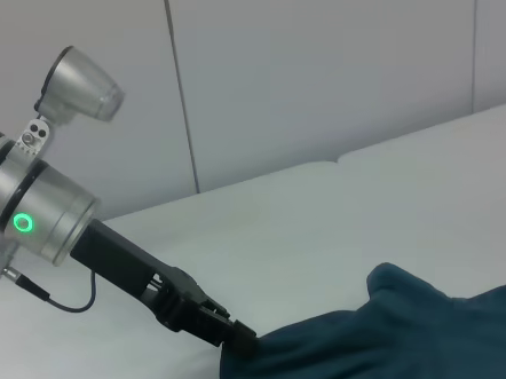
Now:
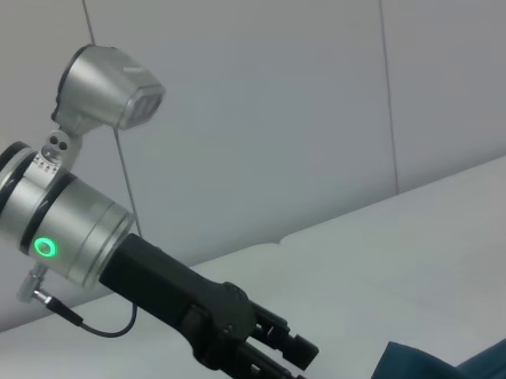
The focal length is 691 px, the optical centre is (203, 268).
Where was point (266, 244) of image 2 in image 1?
[323, 161]
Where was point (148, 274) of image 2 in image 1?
moved
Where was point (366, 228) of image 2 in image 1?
[434, 152]
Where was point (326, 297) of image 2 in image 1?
[385, 230]
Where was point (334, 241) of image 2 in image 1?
[398, 164]
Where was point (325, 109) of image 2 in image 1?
[404, 14]
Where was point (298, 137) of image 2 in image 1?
[370, 46]
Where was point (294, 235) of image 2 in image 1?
[355, 153]
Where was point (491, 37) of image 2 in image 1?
out of view
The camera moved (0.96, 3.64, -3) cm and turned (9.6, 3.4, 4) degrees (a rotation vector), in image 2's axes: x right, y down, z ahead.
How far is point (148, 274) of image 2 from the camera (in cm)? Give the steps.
Match in image 1: it moved, so can't triangulate
Depth by eye: about 43.6 cm
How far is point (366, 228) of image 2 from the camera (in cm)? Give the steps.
Match in image 1: (434, 152)
Lens distortion: small
With the camera's turn undone = (434, 152) rotated by (-9.6, -3.4, -4) degrees = (382, 256)
Parallax in y = 256 - 228 = 28 px
Pixels from centre = 256 - 268 = -12 px
Depth = (focal length * move down - pixels from centre * move ahead) / parallax = (691 * 3.64 - (-12) * (-3)) / 28 = (2515.24 - 36) / 28 = 2479.24 / 28 = 88.5 cm
